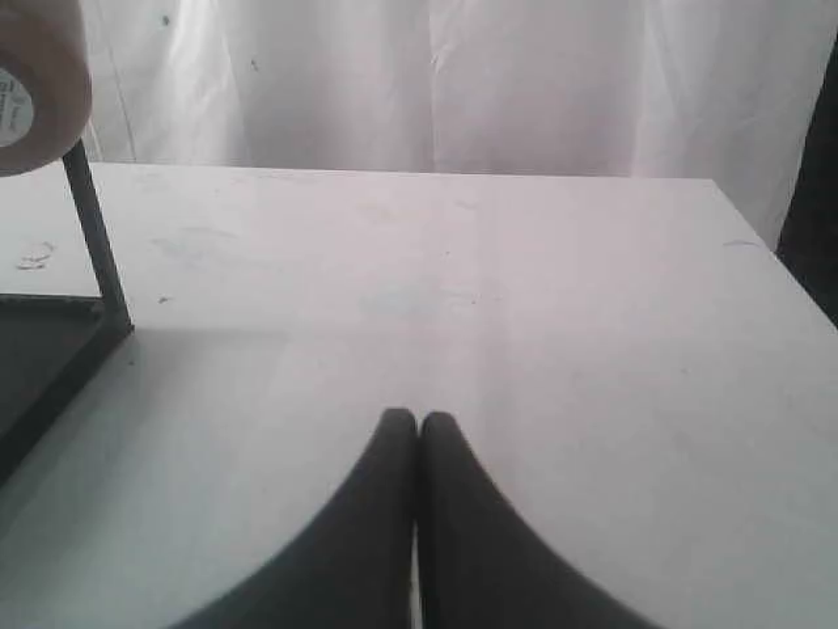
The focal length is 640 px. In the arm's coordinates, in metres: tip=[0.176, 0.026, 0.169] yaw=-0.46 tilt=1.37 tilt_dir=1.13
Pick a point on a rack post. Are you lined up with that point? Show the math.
Rack post: at (94, 236)
Where the gripper would land if lowered vertically: below the image
Offset right in the image ≈ -0.212 m
Offset up in the image ≈ 0.289 m
Image right, in the arm's axes = (cos(yaw), sin(yaw)) = (cos(-0.46), sin(-0.46)) = (0.896, -0.444)
Image up, in the arm's axes = (-sin(yaw), cos(yaw)) = (0.444, 0.896)
Move = offset right · image right + offset up · image up = -0.212 · (0.896, -0.444) + 0.289 · (0.444, 0.896) = (-0.062, 0.353) m
Goal = tip + move = (0.176, 0.026) + (-0.062, 0.353) = (0.114, 0.379) m
Distance to move = √((-0.062)² + 0.353²) = 0.358 m
Lined up (within 0.02 m)? 0.358 ≥ 0.02, so no
